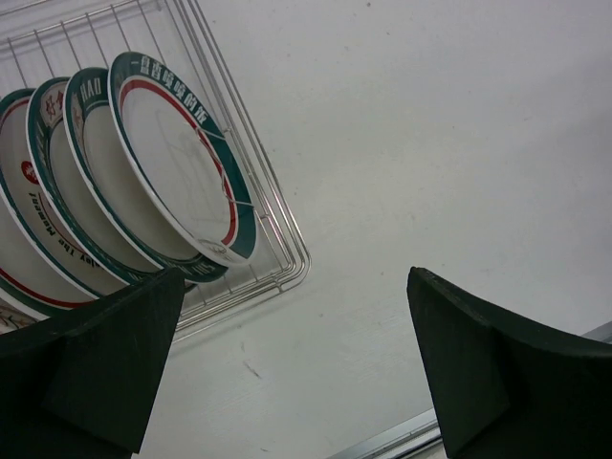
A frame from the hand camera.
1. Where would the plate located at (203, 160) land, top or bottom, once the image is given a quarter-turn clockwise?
Top.
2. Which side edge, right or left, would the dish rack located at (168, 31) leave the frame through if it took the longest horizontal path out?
Right.
